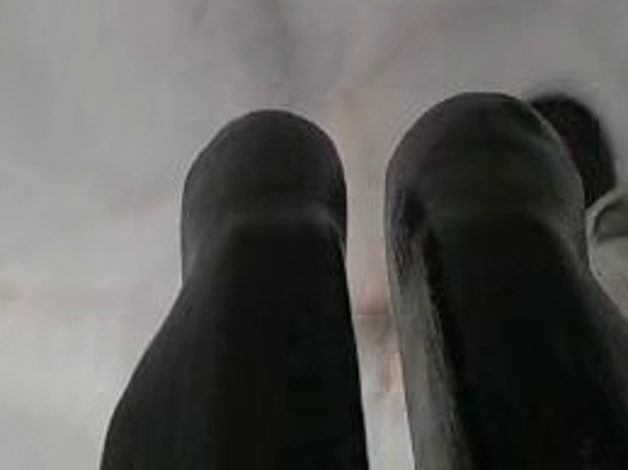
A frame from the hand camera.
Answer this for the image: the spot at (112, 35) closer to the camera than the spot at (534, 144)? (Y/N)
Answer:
N
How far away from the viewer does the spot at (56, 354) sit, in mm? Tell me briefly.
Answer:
Somewhere near 671 millimetres.
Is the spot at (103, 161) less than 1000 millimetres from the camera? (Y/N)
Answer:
Y
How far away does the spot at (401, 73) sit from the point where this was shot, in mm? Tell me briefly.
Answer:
I'd estimate 603 millimetres.
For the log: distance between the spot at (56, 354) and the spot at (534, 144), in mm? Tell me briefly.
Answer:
It comes to 616 millimetres.
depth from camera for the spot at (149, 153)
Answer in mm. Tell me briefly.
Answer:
Around 633 millimetres.
